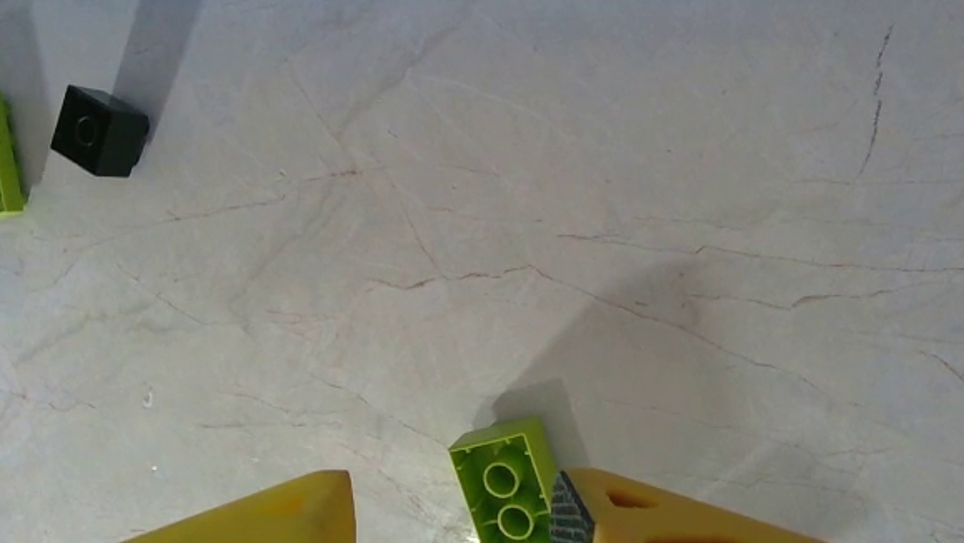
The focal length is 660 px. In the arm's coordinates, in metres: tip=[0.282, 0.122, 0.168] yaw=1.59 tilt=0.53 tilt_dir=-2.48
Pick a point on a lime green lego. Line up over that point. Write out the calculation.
Lime green lego: pixel (510, 525)
Going straight down, the gripper lands at: (593, 335)
Gap right in the image ≈ -0.028 m
Gap up in the image ≈ -0.067 m
Image right, in the arm's axes = (cos(yaw), sin(yaw)) = (cos(1.59), sin(1.59)) = (-0.019, 1.000)
Image up, in the arm's axes = (-sin(yaw), cos(yaw)) = (-1.000, -0.019)
Move = gap right * image right + gap up * image up = -0.028 * (-0.019, 1.000) + (-0.067) * (-1.000, -0.019) = (0.068, -0.027) m
Goal = tip + move = (0.282, 0.122) + (0.068, -0.027) = (0.350, 0.095) m
Length of the move = sqrt(0.068^2 + (-0.027)^2) = 0.073 m
Lined up to begin with (within 0.02 m)? 0.073 >= 0.02, so no
